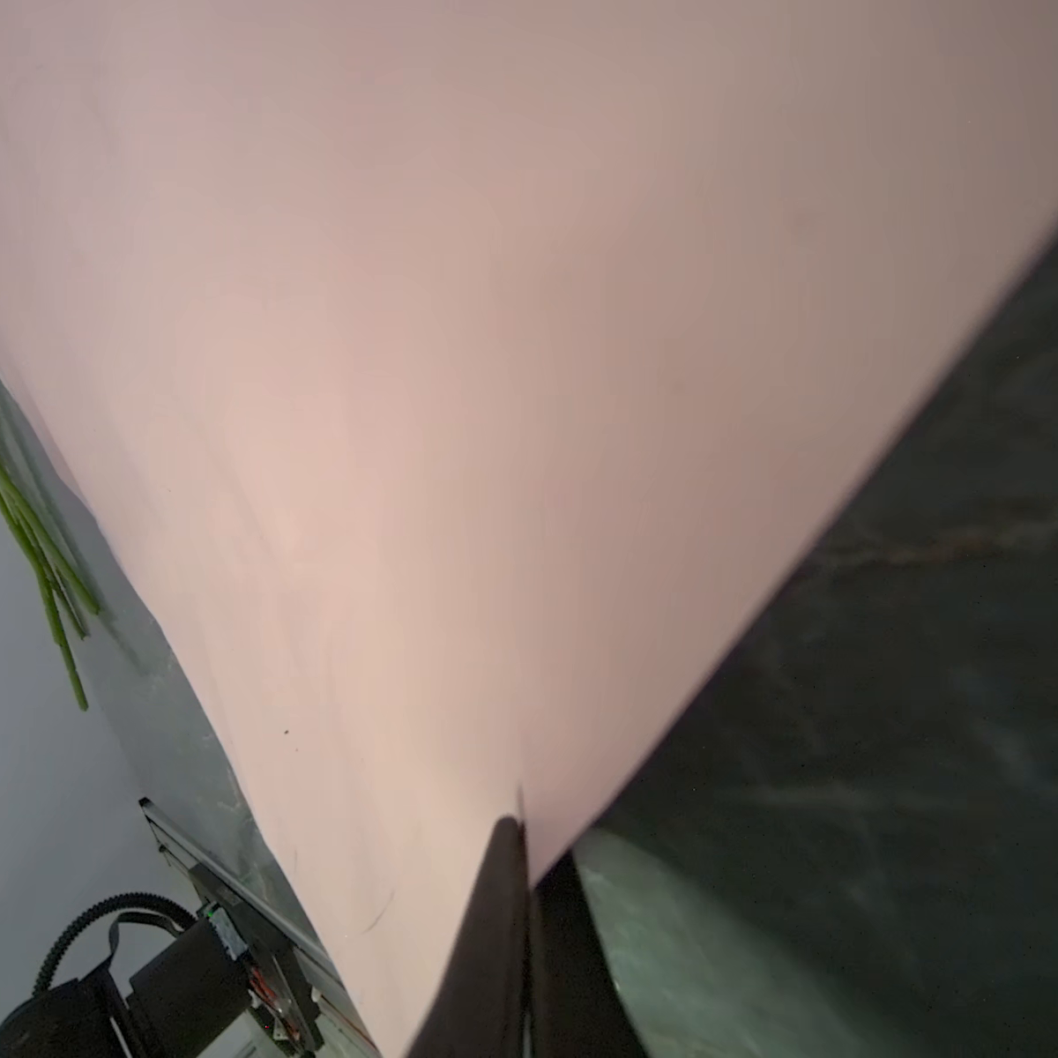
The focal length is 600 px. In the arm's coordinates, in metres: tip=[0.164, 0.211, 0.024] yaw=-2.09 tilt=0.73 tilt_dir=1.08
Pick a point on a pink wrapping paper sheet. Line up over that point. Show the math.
Pink wrapping paper sheet: pixel (336, 387)
Where the gripper would land: (556, 805)
Gap right in the image ≈ -0.033 m
Gap up in the image ≈ 0.064 m
Image right, in the arm's axes = (cos(yaw), sin(yaw)) = (cos(-2.09), sin(-2.09)) = (-0.496, -0.868)
Image up, in the arm's axes = (-sin(yaw), cos(yaw)) = (0.868, -0.496)
Move = gap right × image right + gap up × image up = -0.033 × (-0.496, -0.868) + 0.064 × (0.868, -0.496) = (0.072, -0.003) m
Target = tip + move = (0.164, 0.211) + (0.072, -0.003) = (0.236, 0.208) m
Distance to move = √(0.072² + (-0.003)²) = 0.072 m
Lined up before moving (within 0.02 m)? 0.072 ≥ 0.02, so no
